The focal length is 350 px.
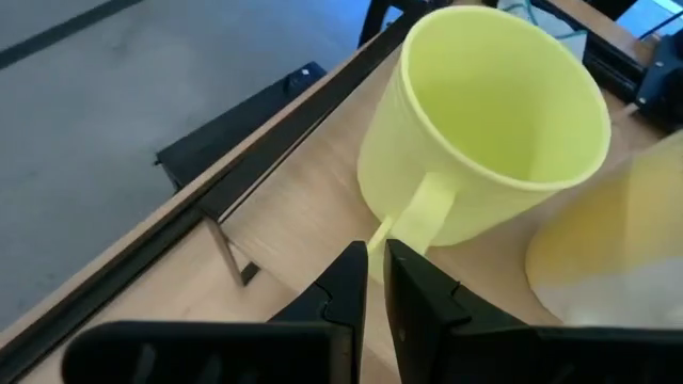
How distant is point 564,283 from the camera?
168 mm

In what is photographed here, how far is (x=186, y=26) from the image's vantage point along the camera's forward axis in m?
1.509

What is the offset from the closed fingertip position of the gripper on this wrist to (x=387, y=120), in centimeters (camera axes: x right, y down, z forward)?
(0.8, -5.1, 3.8)

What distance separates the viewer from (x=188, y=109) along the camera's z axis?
4.399 ft

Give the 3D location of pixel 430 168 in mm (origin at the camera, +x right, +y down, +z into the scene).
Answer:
(32, -10, 131)

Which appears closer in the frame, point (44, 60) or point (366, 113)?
point (366, 113)

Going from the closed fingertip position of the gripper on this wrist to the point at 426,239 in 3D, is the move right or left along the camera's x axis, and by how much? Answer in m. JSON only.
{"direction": "right", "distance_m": 0.020}

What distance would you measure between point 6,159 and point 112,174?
0.324 meters

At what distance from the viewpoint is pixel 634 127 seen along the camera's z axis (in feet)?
1.642

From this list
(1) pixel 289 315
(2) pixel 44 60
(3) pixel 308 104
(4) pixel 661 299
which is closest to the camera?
(1) pixel 289 315

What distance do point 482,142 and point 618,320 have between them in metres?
0.104

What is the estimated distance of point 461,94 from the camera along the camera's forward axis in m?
0.184

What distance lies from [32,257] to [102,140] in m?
0.439

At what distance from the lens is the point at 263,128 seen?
1.184ft

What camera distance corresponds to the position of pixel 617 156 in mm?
468

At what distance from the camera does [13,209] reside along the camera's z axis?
3.521ft

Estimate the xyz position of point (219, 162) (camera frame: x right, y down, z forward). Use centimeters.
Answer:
(-12.2, -3.2, 33.5)

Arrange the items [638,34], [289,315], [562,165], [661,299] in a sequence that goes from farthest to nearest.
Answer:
[638,34]
[562,165]
[661,299]
[289,315]

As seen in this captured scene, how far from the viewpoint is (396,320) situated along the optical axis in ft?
0.290

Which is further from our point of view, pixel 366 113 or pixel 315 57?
pixel 315 57

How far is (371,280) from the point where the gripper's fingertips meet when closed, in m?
0.077

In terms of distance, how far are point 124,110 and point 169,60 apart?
0.292 m

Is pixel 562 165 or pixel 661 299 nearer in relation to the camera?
pixel 661 299

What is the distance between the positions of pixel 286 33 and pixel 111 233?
1.120 m

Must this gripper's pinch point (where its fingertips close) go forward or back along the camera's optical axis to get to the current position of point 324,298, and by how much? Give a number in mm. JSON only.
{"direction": "back", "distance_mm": 43}

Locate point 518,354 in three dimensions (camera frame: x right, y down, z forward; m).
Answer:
(0.020, 0.018, 0.039)

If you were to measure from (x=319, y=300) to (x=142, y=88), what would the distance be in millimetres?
1563
